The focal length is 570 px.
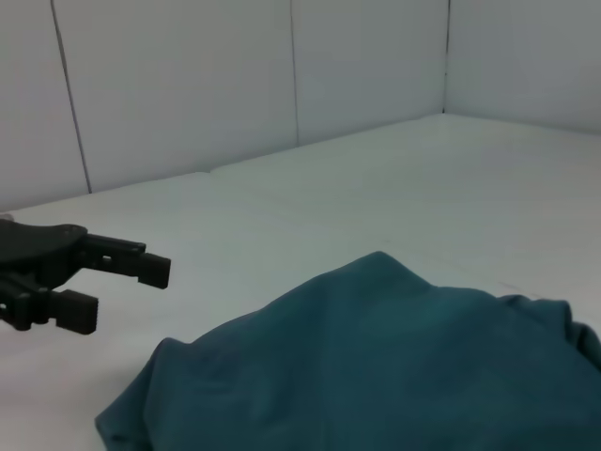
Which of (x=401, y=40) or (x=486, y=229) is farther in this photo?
(x=401, y=40)

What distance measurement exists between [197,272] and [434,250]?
24.6 centimetres

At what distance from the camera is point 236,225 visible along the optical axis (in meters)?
0.701

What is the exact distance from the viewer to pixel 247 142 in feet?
3.333

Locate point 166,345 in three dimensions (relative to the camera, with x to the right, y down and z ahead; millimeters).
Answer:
(-107, 90, 440)

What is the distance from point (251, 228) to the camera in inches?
27.19

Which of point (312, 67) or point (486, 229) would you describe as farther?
point (312, 67)

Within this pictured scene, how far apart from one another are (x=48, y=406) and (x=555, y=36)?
1014 mm

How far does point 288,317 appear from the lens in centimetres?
46.3

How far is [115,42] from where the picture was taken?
0.845 metres

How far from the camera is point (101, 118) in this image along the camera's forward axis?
2.835 ft

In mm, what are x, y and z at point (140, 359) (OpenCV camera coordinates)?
(-128, 102, 444)

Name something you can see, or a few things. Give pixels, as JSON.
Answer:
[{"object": "shirt", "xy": [376, 366]}]

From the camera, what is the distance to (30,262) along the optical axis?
401mm

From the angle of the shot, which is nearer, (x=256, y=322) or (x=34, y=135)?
(x=256, y=322)

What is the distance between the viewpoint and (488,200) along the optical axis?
2.401 feet

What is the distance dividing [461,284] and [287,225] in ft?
0.793

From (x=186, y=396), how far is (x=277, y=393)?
0.200 ft
